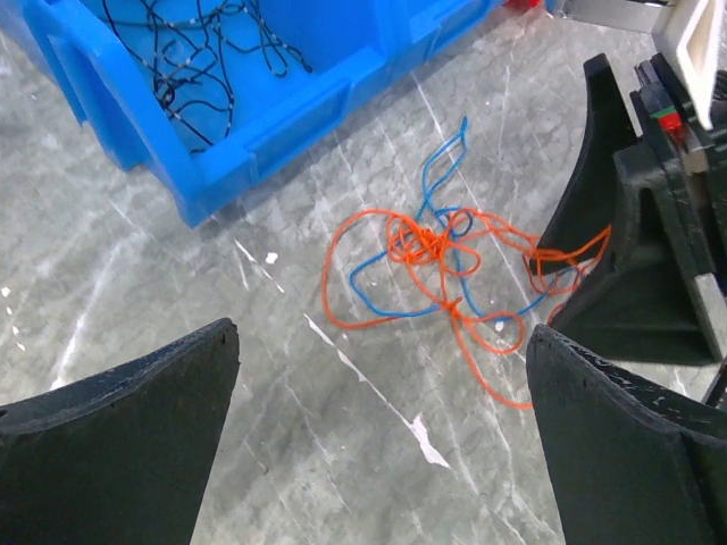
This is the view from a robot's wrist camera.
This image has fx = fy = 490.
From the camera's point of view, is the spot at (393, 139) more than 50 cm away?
no
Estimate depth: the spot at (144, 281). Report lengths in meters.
0.266
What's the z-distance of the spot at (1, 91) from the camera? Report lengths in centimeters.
28.9
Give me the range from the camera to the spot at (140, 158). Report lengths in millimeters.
281
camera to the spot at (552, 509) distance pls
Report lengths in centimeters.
26.4
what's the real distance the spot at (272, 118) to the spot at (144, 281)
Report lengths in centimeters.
10.8
